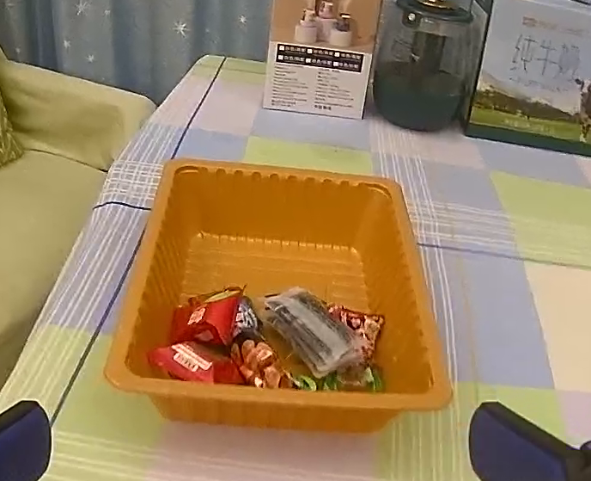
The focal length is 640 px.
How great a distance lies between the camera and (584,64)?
77.3 centimetres

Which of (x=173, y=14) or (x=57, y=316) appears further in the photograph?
(x=173, y=14)

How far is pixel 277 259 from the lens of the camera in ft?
1.915

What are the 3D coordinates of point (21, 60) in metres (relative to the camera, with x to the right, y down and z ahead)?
(-0.679, -0.452, 1.453)

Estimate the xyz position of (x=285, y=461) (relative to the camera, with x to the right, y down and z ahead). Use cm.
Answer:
(-0.6, 14.6, 40.9)

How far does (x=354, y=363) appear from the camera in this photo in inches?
18.05

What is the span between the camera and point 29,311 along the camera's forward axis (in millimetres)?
991

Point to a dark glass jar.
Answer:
(428, 64)

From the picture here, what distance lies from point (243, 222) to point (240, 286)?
2.87 inches

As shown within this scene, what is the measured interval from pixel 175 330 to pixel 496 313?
0.933ft

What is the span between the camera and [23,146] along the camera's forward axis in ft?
4.360

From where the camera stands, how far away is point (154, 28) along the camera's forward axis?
1293 millimetres

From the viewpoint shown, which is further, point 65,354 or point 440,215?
point 440,215

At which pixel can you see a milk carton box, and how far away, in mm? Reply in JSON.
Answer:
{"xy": [569, 78], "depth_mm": 787}

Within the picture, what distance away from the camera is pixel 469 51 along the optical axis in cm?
80.2

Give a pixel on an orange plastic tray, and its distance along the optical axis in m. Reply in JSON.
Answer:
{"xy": [277, 180], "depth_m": 0.581}

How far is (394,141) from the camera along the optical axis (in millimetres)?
800

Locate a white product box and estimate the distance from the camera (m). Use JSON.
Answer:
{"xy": [325, 58], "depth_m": 0.799}

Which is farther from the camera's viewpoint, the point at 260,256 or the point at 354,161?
the point at 354,161

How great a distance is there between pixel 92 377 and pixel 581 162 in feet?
2.291

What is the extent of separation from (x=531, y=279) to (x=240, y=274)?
28.3 cm
